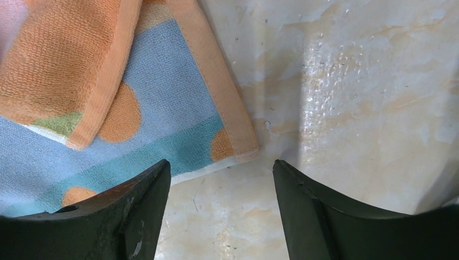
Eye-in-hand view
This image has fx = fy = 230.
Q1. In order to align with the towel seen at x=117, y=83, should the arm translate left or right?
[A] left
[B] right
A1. [A] left

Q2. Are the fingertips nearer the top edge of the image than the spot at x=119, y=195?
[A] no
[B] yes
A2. [B] yes

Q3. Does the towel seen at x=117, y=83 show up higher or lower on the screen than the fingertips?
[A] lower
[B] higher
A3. [B] higher

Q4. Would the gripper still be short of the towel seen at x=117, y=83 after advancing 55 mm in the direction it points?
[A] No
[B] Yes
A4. [A] No

